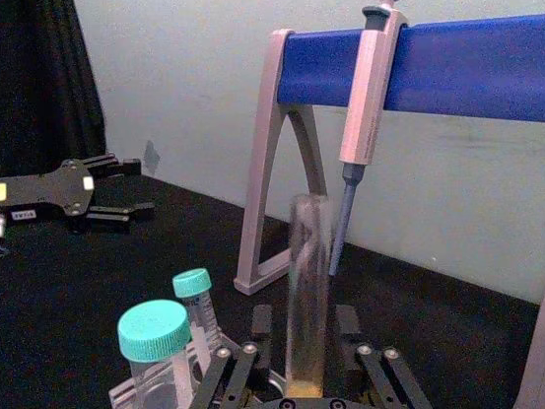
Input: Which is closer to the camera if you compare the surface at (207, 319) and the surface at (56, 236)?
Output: surface at (207, 319)
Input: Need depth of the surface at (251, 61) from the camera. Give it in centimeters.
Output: 56.8
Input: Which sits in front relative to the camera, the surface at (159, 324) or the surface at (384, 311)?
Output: surface at (159, 324)
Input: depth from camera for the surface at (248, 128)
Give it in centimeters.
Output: 61.5
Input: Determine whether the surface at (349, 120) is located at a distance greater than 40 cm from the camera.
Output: No
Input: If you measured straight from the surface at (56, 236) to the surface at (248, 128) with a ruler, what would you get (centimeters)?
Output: 33.7
